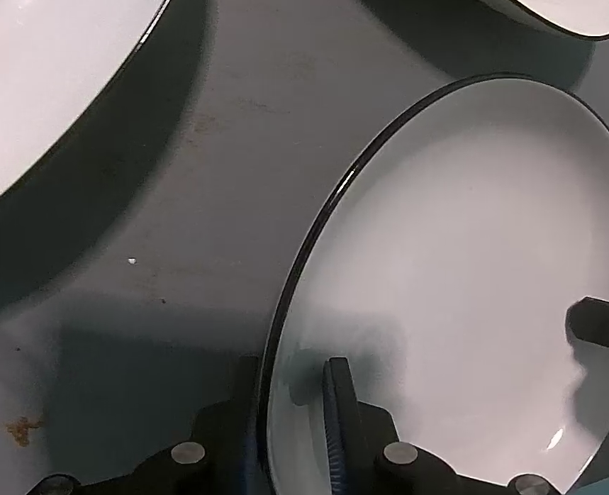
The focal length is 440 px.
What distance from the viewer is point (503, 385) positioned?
0.14 metres

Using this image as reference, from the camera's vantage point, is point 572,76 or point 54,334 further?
point 572,76

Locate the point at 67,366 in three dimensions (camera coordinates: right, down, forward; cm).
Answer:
(-6.2, 3.1, 9.9)

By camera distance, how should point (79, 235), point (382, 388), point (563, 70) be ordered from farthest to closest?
point (563, 70) → point (382, 388) → point (79, 235)

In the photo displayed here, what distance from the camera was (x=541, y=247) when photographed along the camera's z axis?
0.433 feet

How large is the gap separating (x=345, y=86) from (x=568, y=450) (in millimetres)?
160

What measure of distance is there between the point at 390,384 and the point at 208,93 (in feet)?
0.31

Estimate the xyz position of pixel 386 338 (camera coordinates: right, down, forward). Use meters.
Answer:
(0.022, 0.025, 0.117)

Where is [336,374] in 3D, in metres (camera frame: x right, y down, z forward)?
(0.008, 0.030, 0.099)

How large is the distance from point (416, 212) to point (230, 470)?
0.249 feet

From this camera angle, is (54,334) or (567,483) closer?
(54,334)

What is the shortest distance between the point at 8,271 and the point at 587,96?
219mm

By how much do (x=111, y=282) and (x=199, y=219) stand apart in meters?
0.03

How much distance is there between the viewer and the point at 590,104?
153mm

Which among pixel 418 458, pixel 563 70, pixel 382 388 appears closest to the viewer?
pixel 418 458

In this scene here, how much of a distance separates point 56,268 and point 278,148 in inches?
2.56

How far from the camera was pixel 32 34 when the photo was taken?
0.08 m

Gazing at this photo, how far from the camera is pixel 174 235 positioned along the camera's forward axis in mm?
105

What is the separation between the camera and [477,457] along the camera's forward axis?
134 millimetres

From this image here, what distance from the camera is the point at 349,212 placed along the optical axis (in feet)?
0.33

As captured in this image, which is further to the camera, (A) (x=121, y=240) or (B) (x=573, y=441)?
(B) (x=573, y=441)

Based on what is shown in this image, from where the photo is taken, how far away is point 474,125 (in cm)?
10.5

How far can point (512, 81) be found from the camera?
97 mm
